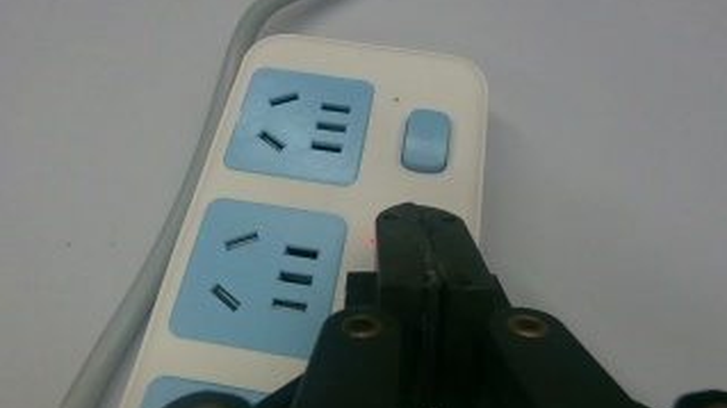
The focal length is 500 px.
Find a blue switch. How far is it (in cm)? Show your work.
Position in the image: (427, 140)
Endpoints: (404, 141), (450, 141)
Size in the image = 450 − 404 = 46 px
Physical size ≈ 1.1 cm
Depth = focal length × physical size / size in the image = 500 × 1.1 / 46 = 12.0 cm
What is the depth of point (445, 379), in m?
0.074
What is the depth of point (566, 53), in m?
0.179
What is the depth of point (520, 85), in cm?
17.2
